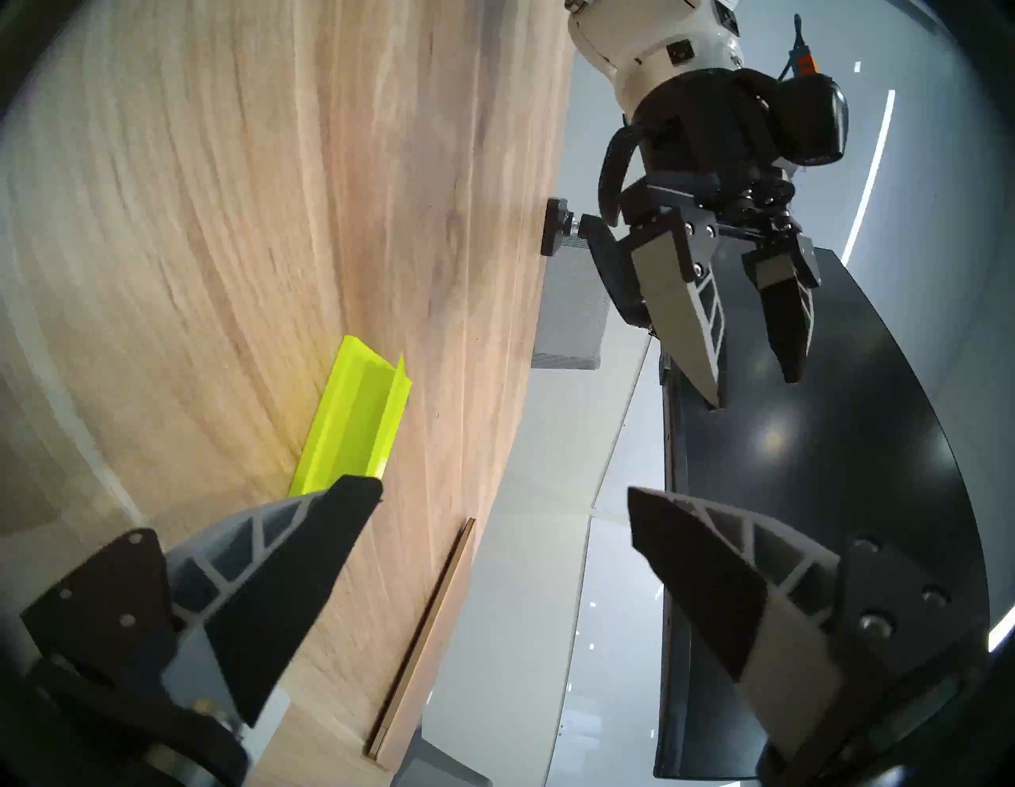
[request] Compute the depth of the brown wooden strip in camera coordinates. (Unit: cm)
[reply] 36.2
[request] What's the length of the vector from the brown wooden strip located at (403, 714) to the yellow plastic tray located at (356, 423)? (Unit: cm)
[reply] 39.0
